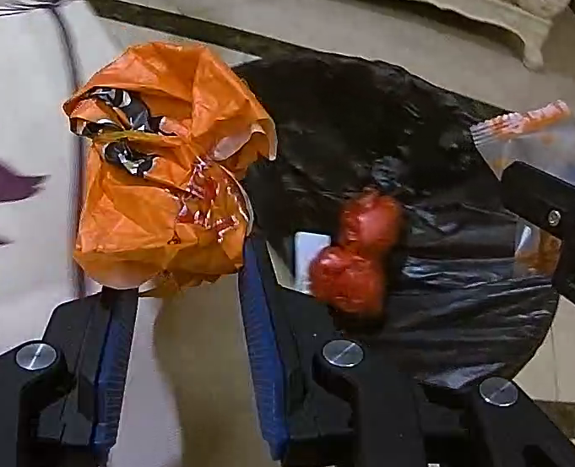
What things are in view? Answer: Crumpled orange plastic, red bundles, a small white item, a black plastic sheet, a clear and orange wrapper, a white surface, tiled floor and black gripper fingers
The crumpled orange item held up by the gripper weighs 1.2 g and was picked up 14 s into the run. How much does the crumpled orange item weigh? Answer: 1.2 g
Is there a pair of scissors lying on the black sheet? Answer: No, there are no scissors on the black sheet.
Compute the depth of the spot at (169, 179) in camera coordinates. Answer: Maybe 4 inches.
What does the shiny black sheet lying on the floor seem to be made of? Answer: Thin plastic
